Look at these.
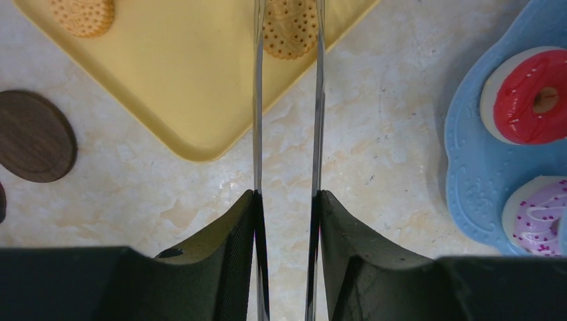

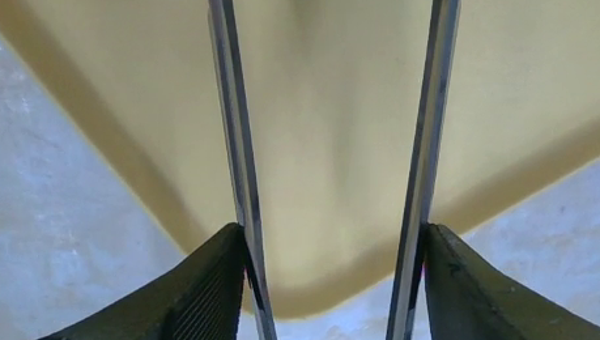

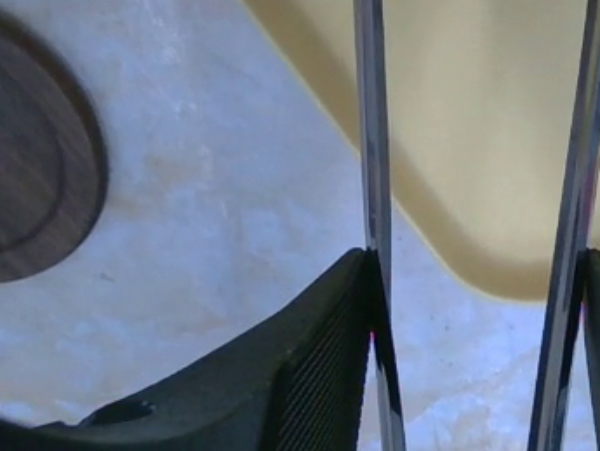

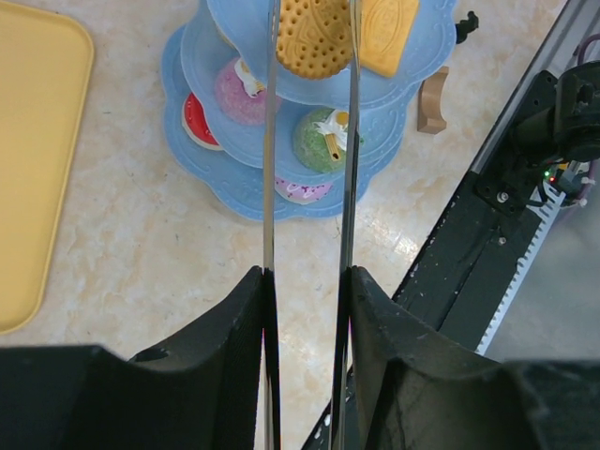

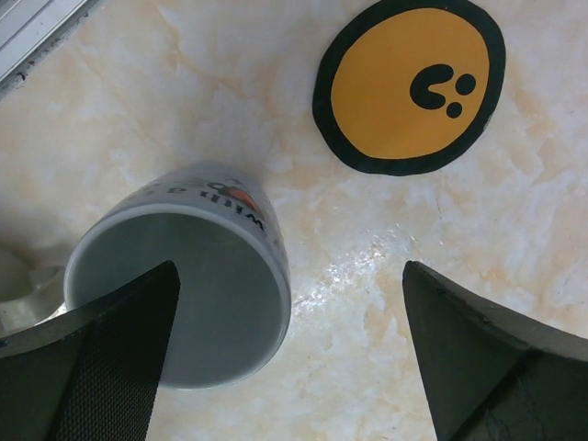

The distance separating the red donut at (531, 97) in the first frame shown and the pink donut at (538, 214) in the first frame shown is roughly 92 mm.
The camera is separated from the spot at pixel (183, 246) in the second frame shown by 214 mm.
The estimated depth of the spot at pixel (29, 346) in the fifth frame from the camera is 70 mm.
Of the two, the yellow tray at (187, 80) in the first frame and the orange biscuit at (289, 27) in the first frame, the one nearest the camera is the orange biscuit.
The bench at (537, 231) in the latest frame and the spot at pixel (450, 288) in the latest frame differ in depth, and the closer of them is the spot at pixel (450, 288) in the latest frame.
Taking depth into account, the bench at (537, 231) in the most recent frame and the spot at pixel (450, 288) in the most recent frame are 137 mm apart.
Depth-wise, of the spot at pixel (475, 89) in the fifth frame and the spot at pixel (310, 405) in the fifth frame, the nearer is the spot at pixel (475, 89) in the fifth frame.
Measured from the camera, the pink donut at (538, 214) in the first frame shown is 217 mm away.
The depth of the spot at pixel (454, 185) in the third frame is 223 mm.
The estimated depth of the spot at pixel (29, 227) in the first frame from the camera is 315 mm.
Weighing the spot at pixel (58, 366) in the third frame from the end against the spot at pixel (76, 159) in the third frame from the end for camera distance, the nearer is the spot at pixel (76, 159) in the third frame from the end.
